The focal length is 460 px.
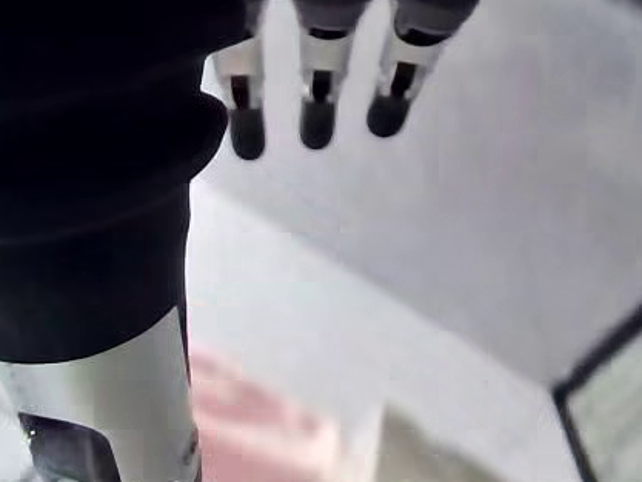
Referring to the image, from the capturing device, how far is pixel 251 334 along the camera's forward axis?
0.906 metres

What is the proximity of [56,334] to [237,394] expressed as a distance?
2.543 ft

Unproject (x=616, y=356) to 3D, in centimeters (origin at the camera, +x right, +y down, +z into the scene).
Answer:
(75.9, 29.6, 119.2)

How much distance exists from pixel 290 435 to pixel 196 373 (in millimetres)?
185

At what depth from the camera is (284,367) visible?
2.895 feet

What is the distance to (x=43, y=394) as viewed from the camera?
2.59 inches

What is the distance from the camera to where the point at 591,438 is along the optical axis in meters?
1.139

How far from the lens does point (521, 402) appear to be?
3.917 feet

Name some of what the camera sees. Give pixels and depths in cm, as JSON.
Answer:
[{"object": "pink towel", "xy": [264, 455], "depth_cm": 71.8}]

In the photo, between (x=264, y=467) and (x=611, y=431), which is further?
(x=611, y=431)

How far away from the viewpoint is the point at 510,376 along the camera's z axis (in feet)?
4.185

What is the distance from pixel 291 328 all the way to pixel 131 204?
946 millimetres

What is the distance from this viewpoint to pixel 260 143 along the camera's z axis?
0.520 feet

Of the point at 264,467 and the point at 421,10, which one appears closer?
the point at 421,10

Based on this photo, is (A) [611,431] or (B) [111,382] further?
(A) [611,431]

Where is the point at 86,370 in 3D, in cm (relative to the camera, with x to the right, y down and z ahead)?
(-3.2, 1.8, 6.4)

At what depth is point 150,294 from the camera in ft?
0.205

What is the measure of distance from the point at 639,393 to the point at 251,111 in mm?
1281
